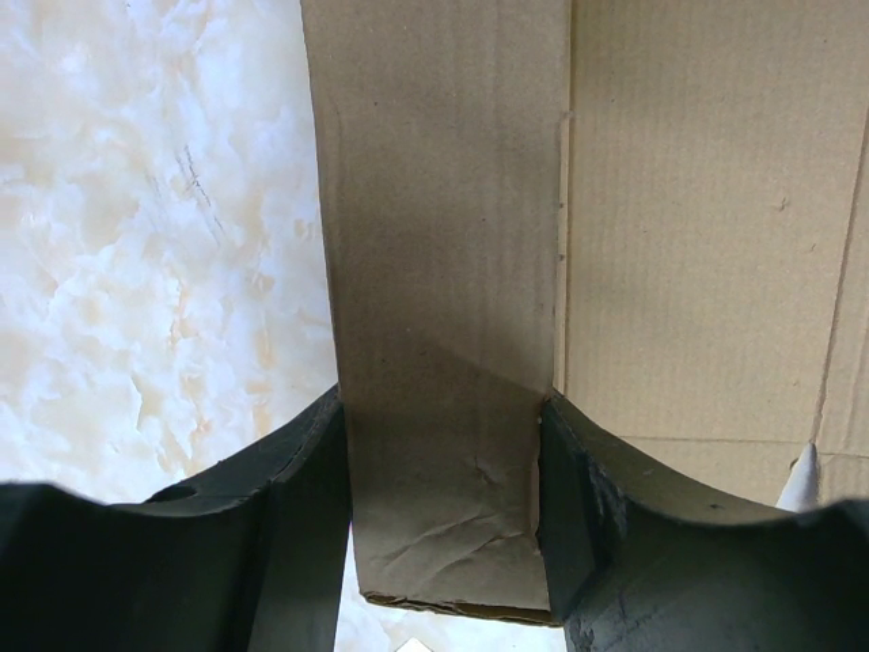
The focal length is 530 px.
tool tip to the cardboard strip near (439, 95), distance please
Approximately 0.079 m.

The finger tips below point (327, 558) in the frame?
No.

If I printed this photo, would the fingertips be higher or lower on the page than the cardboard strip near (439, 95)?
Lower.

